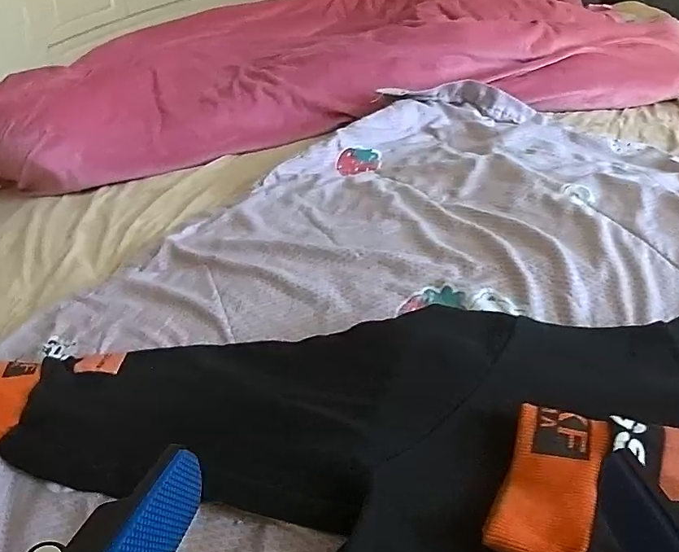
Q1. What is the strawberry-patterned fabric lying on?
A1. A pale yellow sheet

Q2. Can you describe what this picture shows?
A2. A black long-sleeved garment with orange cuffs lies on a pale strawberry-print cloth on a bed, with a bunched-up pink cover behind it and gripper tips at the bottom edge.

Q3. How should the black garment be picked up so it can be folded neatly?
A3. Grip it gently and smooth out the sleeve

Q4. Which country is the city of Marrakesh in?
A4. Morocco

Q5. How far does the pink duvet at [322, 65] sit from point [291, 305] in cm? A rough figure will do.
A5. 53

